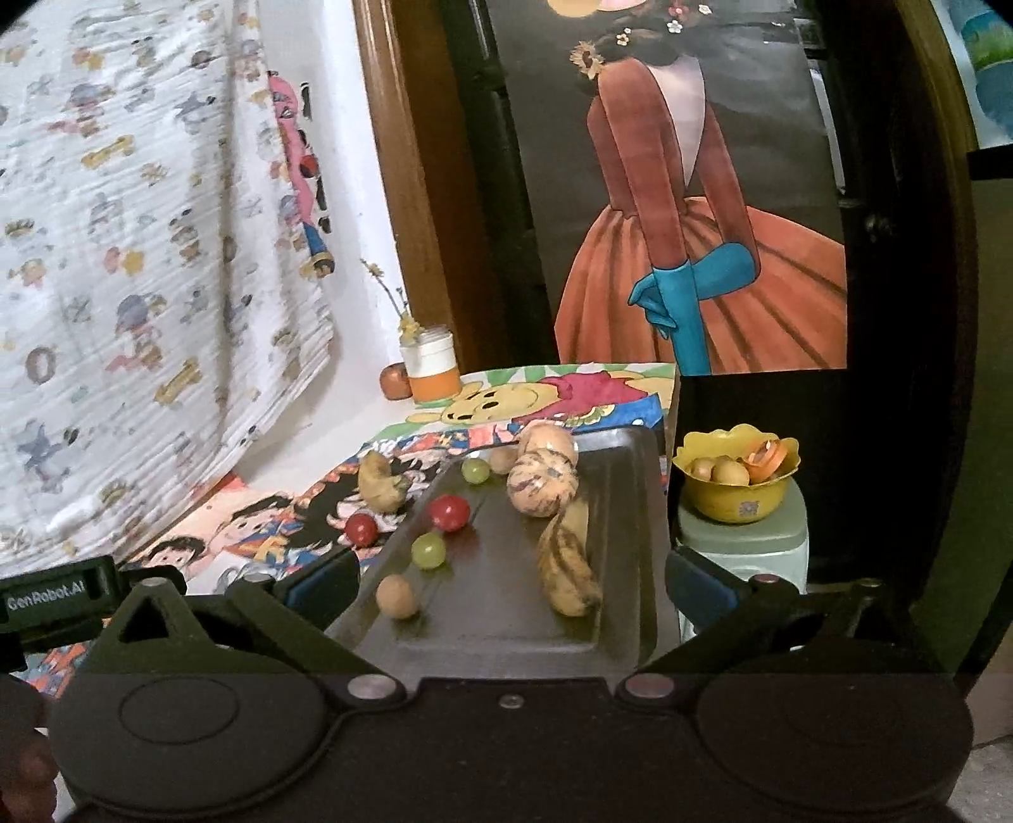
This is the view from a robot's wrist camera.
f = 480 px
Q: If the camera's view of one object were obstructed by the other after lining them up, which would be doing the obstructing, the white-and-orange jar near x=431, y=368 or the yellow-brown banana near x=380, y=485?
A: the yellow-brown banana
Q: Suppose a radar at the camera lens pinged once. Would the echo off the brown ball near x=394, y=382 arrive before the echo off the small tan fruit near x=397, y=596?
A: no
Q: Which would a lidar pulse from the camera bounce back from sooner: the brown ball near x=394, y=382 or the small tan fruit near x=397, y=596?
A: the small tan fruit
Q: If pixel rows were numbered from the bottom of the photo upward, which of the red fruit near x=450, y=511 or the white-and-orange jar near x=431, y=368 would sit on a higher-numbered row?
A: the white-and-orange jar
